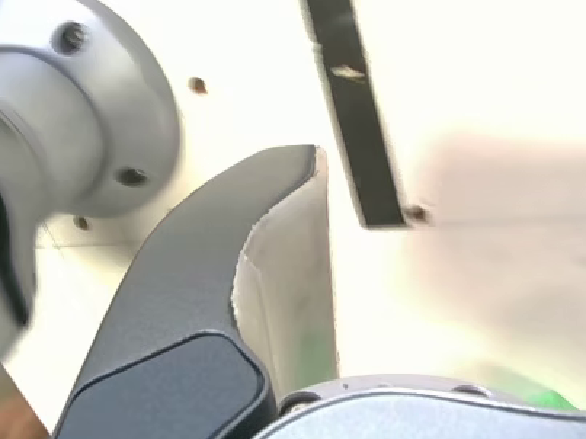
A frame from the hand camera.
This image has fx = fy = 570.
* **the spot at (314, 98) observed depth:** 21.8 cm.
* **less depth (the spot at (45, 239) vs the spot at (439, 244)):** The spot at (439, 244).
* **depth excess of the spot at (352, 164) over the spot at (397, 16):** 3.7 cm.
* **closer to viewer the spot at (333, 210) vs the spot at (162, 404):** The spot at (162, 404).
